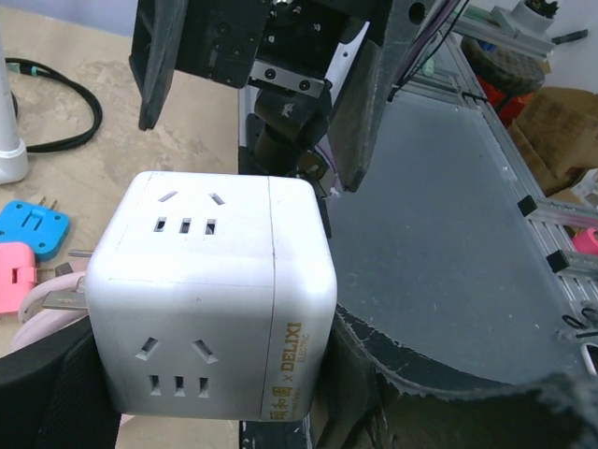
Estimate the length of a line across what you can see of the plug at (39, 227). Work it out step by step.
Actual size: about 6.7 cm
Edge pixels: (1, 212), (64, 238)
Size in the image = sqrt((64 - 1)^2 + (238 - 212)^2) = 68 px
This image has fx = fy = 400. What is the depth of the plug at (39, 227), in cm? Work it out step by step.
Depth = focal length * actual size / size in the image = 400 * 6.7 / 68 = 39.4 cm
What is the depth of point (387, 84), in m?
0.16
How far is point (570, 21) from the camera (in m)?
2.62
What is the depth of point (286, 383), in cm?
10.1
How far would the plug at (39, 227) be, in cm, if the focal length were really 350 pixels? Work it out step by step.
Depth = focal length * actual size / size in the image = 350 * 6.7 / 68 = 34.5 cm
